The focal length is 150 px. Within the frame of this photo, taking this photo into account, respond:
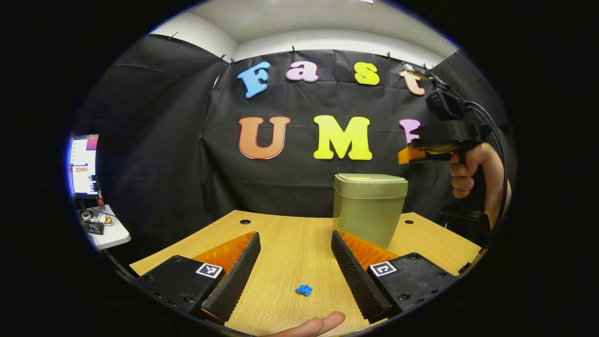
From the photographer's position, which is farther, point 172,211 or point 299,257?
point 172,211

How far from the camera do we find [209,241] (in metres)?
0.380

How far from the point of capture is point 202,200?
77.0 centimetres

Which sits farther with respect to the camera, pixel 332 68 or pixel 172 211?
pixel 332 68

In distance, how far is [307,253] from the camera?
0.386 m

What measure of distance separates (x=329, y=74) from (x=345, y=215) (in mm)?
1008

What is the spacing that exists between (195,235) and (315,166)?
2.211ft

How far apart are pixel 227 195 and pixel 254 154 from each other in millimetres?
323

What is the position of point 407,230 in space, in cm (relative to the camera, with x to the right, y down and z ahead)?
(48.1, 29.2, 47.1)

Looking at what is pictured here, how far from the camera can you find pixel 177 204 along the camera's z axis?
597 millimetres

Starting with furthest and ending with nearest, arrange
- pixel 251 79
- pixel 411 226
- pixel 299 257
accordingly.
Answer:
pixel 251 79, pixel 411 226, pixel 299 257

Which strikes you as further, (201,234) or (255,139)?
(255,139)

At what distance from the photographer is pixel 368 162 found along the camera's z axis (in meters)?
0.809

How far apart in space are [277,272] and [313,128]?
2.556 feet

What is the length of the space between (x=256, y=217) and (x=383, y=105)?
1.081 meters

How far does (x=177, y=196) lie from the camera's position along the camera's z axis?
600 millimetres

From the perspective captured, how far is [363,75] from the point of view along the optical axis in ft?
2.534

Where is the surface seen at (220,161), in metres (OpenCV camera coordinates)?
(-0.440, -0.069, 0.776)

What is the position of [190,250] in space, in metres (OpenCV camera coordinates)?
(-0.317, 0.264, 0.296)

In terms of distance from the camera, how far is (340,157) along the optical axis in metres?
0.807

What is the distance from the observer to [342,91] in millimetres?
803

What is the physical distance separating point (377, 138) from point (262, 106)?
733mm

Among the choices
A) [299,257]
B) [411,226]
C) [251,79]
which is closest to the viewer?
[299,257]
